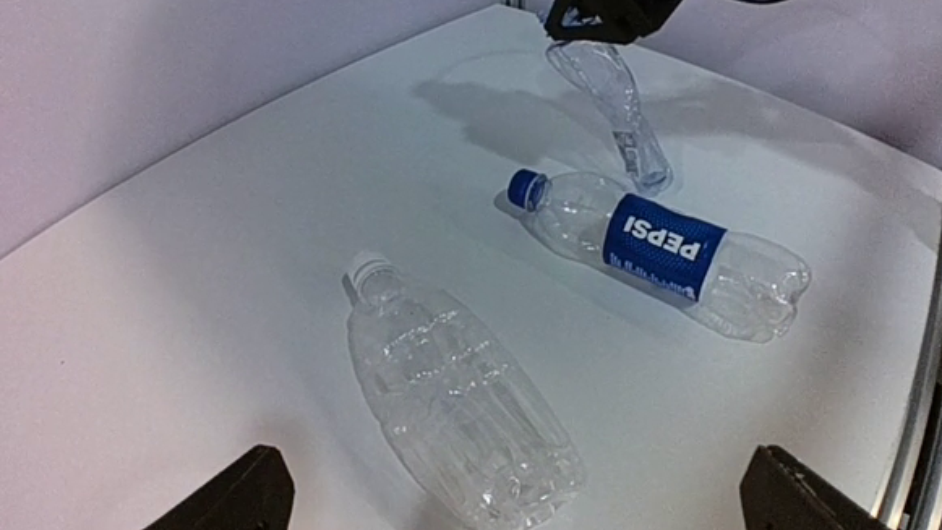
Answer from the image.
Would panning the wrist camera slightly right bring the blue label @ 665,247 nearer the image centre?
yes
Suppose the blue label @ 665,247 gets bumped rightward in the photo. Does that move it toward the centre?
no
